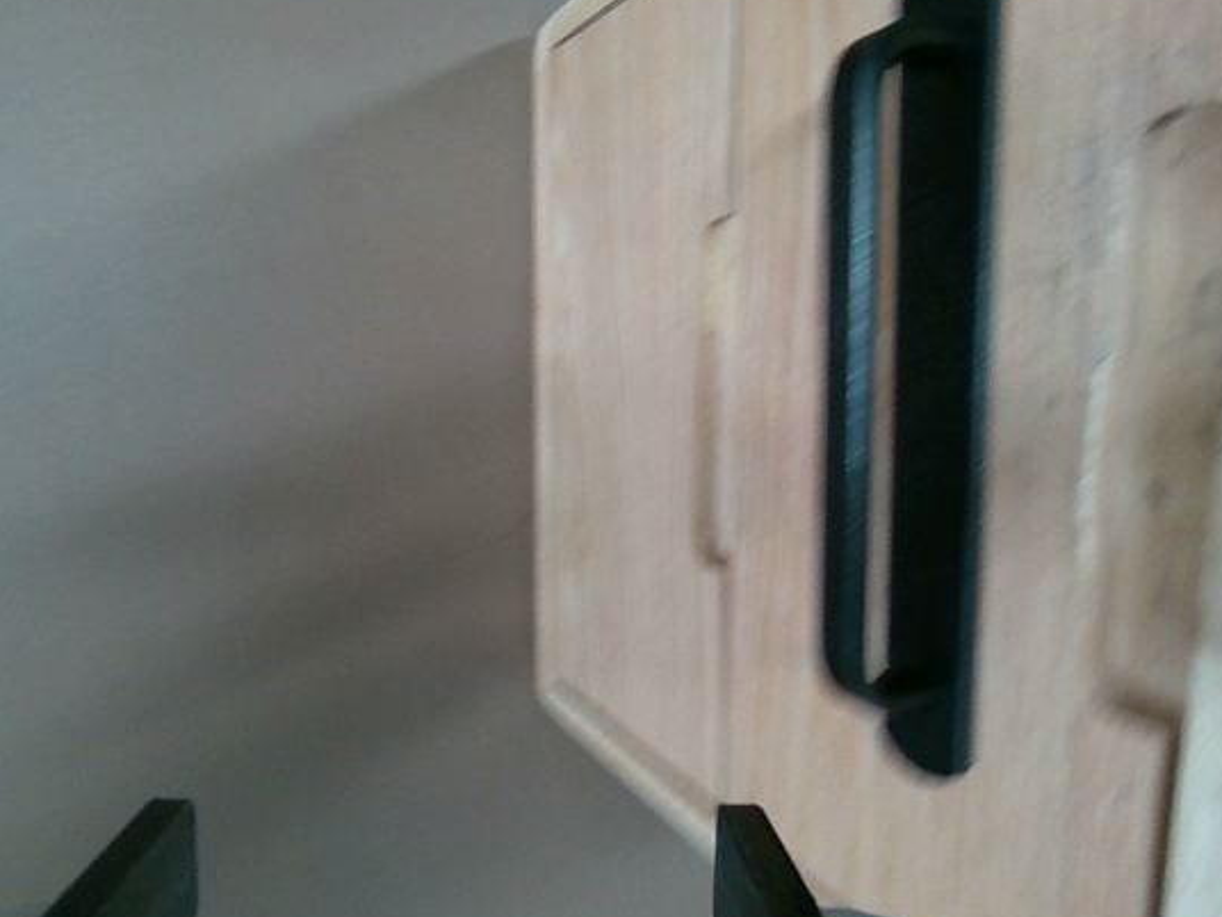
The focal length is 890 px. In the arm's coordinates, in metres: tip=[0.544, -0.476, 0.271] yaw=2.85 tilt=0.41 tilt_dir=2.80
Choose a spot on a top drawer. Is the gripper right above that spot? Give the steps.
Top drawer: pixel (874, 386)
Spot straight below the gripper: (247, 501)
Offset right in the image ≈ 0.126 m
Offset up in the image ≈ 0.064 m
Image right, in the arm's axes = (cos(yaw), sin(yaw)) = (cos(2.85), sin(2.85)) = (-0.958, 0.287)
Image up, in the arm's axes = (-sin(yaw), cos(yaw)) = (-0.287, -0.958)
Move = offset right × image right + offset up × image up = 0.126 × (-0.958, 0.287) + 0.064 × (-0.287, -0.958) = (-0.139, -0.025) m
Target = tip + move = (0.544, -0.476) + (-0.139, -0.025) = (0.405, -0.501) m
Distance to move = √((-0.139)² + (-0.025)²) = 0.141 m
Lined up (within 0.02 m)? 0.141 ≥ 0.02, so no
